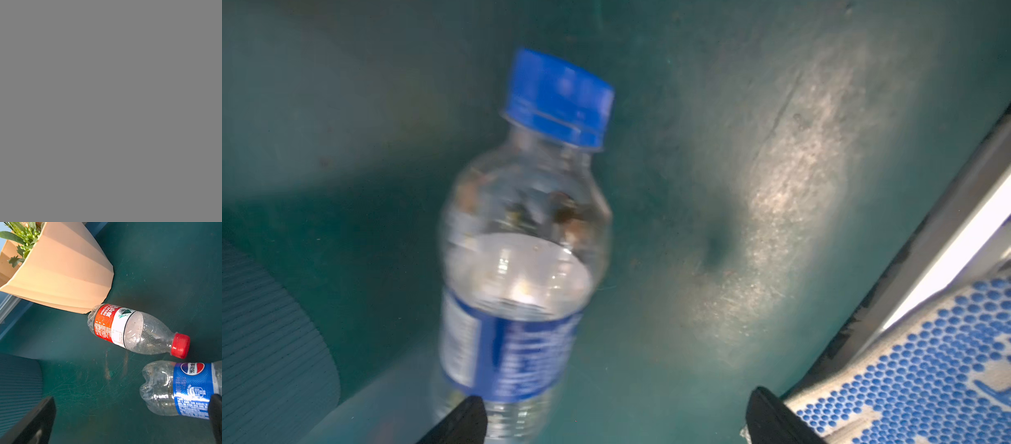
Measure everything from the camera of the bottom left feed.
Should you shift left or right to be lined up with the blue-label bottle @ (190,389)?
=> From what I can see, right.
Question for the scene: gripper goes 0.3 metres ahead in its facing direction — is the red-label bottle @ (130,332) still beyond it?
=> No
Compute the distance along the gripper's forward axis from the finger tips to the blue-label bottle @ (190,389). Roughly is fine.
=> Roughly 5 centimetres ahead of the tips.
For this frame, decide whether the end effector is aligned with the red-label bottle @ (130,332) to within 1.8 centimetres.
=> No
